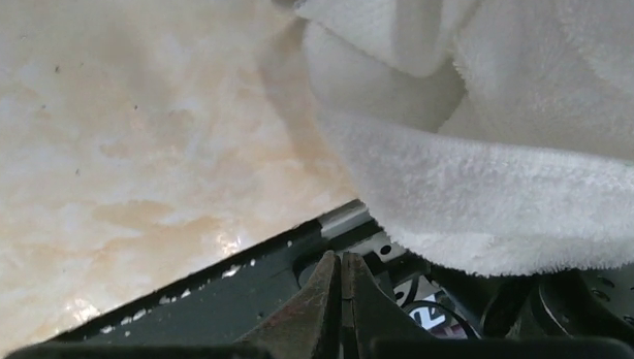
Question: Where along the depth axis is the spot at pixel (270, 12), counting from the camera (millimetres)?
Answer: 171 millimetres.

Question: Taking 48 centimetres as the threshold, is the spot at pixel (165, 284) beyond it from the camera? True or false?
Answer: False.

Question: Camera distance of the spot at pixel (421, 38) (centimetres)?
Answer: 18.6 centimetres.

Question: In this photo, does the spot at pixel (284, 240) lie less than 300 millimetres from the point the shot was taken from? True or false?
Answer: True.

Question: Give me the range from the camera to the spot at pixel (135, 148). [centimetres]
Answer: 18.1 centimetres.

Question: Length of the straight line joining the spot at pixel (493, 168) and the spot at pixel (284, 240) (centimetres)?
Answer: 12.8 centimetres.

